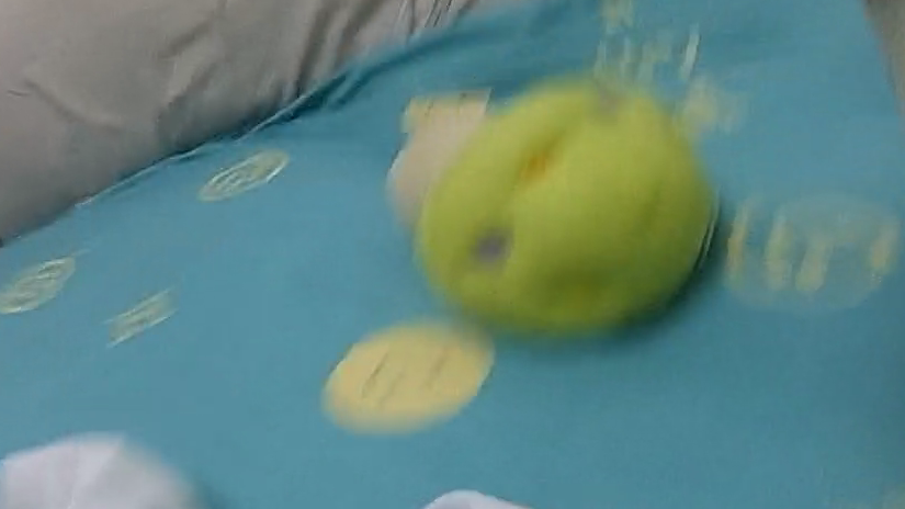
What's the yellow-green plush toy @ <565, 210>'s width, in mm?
135 mm
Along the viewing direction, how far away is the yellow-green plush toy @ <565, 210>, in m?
0.322 m
